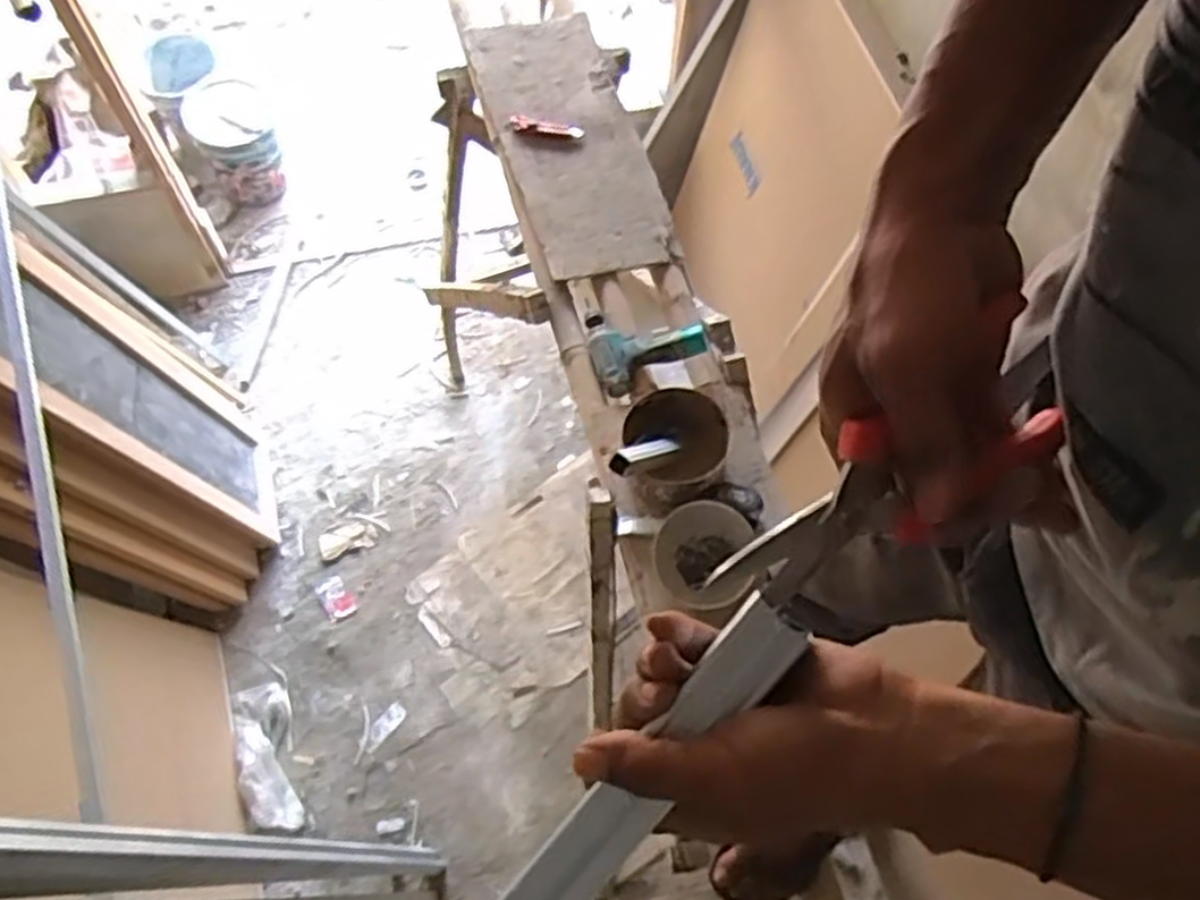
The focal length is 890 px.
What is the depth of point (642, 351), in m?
1.556
